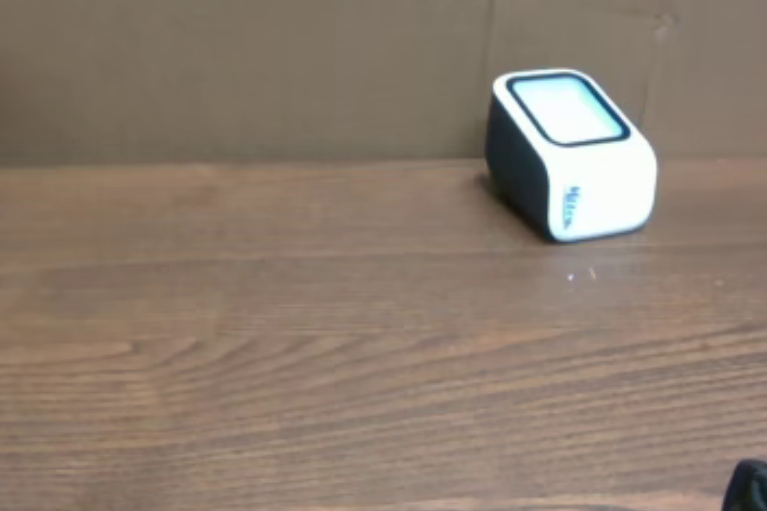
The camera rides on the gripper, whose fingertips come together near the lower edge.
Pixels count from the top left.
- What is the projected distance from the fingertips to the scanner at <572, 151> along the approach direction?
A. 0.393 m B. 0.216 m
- A
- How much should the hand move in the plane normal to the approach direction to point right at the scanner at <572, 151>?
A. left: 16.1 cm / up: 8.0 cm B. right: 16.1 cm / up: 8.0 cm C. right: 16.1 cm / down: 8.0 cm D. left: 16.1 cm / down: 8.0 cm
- C
